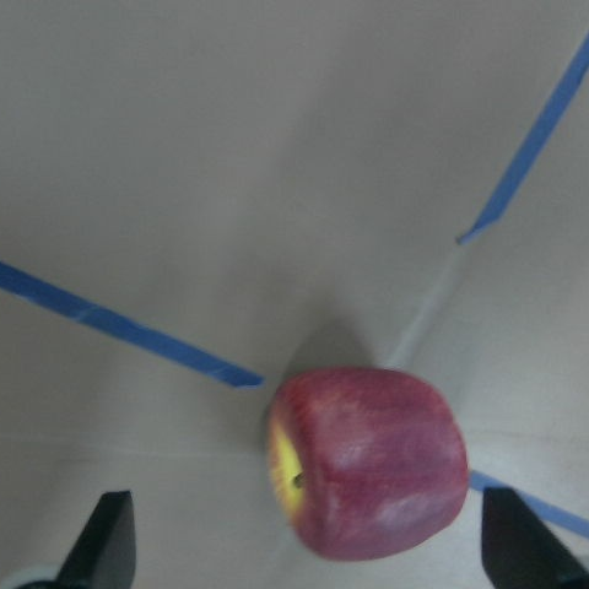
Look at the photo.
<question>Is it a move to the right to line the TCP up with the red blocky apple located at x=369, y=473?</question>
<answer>Yes.</answer>
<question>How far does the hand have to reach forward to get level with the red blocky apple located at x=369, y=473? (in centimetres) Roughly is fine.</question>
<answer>4 cm.</answer>
